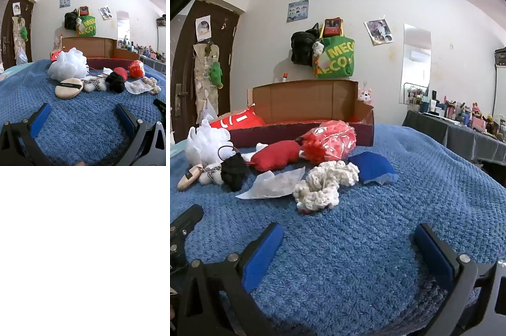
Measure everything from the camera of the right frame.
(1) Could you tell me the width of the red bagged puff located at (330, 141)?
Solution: Around 7.0cm across.
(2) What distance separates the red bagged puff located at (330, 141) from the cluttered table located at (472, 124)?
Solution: Roughly 154.0cm in a straight line.
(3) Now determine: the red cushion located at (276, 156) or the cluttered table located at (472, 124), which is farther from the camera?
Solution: the cluttered table
